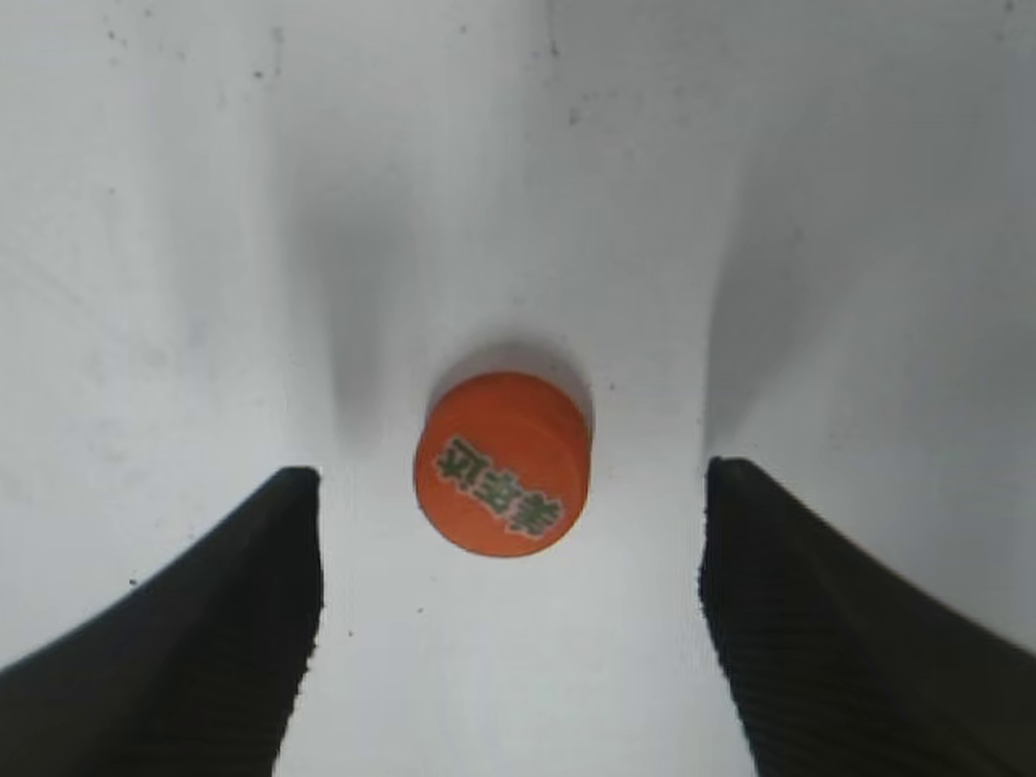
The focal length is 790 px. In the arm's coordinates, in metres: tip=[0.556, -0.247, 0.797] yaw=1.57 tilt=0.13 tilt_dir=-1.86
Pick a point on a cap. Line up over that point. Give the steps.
Cap: at (504, 463)
Going straight down, the gripper lands at: (517, 505)
Gap right in the image ≈ -0.002 m
Gap up in the image ≈ 0.007 m
Image right, in the arm's axes = (cos(yaw), sin(yaw)) = (cos(1.57), sin(1.57)) = (0.001, 1.000)
Image up, in the arm's axes = (-sin(yaw), cos(yaw)) = (-1.000, 0.001)
Move = gap right × image right + gap up × image up = -0.002 × (0.001, 1.000) + 0.007 × (-1.000, 0.001) = (-0.007, -0.002) m
New position = tip + move = (0.556, -0.247) + (-0.007, -0.002) = (0.549, -0.249) m
Distance to move = √((-0.007)² + (-0.002)²) = 0.007 m
Lined up before moving (within 0.02 m)? 0.007 < 0.02, so yes
